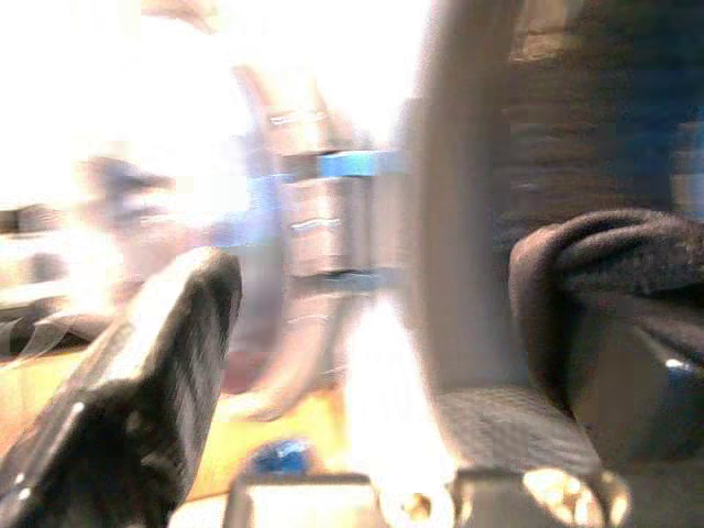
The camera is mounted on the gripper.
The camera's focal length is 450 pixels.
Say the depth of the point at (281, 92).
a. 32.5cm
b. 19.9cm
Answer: a
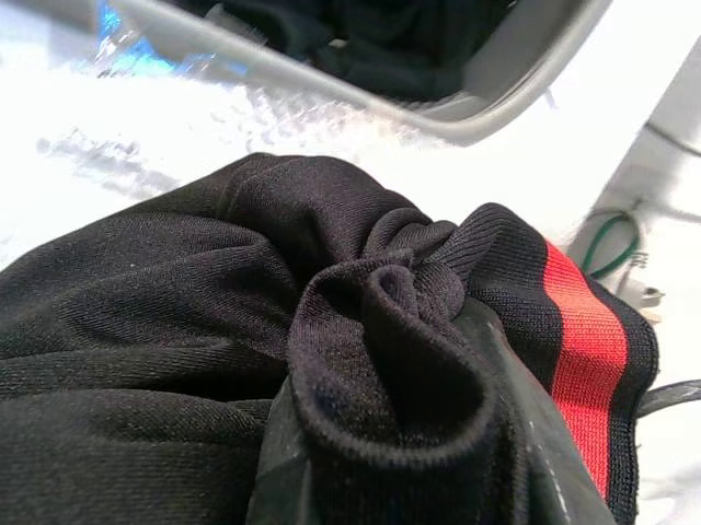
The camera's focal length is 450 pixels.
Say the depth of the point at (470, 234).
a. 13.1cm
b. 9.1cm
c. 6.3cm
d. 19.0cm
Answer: b
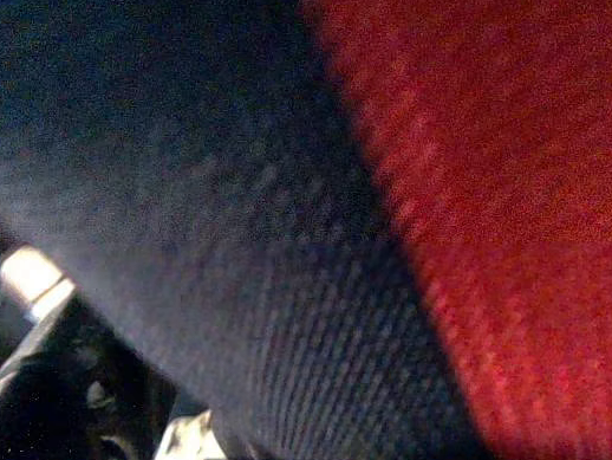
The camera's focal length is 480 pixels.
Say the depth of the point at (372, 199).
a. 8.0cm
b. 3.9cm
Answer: a
